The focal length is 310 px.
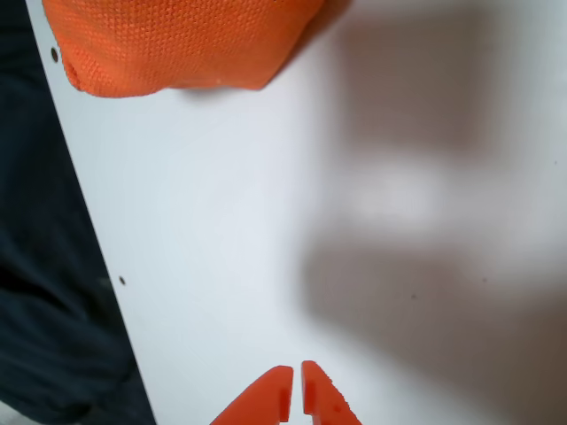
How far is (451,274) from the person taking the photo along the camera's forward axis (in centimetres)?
7.2

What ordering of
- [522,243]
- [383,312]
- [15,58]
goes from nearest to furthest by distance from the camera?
1. [522,243]
2. [383,312]
3. [15,58]

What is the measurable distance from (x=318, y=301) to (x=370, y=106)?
0.061 meters

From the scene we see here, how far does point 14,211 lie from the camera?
225 mm

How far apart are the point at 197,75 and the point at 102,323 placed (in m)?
0.283

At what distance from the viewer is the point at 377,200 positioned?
0.075m

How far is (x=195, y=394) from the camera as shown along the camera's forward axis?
18.9 cm

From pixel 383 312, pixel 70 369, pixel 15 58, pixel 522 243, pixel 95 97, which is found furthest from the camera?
pixel 70 369

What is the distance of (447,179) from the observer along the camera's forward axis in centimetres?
6.5

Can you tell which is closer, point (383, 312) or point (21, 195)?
point (383, 312)

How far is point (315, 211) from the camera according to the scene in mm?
86

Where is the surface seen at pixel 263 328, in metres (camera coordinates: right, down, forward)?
(-0.007, 0.044, 0.123)

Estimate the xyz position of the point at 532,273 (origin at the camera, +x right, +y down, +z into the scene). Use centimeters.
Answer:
(5.2, 1.2, 6.3)

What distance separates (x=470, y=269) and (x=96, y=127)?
15.0 cm

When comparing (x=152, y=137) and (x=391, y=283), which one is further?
(x=152, y=137)

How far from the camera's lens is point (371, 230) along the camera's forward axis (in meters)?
0.079

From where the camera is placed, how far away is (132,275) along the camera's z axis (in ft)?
0.572

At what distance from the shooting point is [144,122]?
0.115 metres

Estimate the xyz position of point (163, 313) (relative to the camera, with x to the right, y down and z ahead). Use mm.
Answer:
(-65, 54, 170)

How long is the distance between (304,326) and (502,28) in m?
0.095

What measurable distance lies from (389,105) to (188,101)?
0.208ft

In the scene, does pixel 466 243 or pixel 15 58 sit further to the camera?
pixel 15 58

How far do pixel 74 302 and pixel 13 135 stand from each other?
139 millimetres
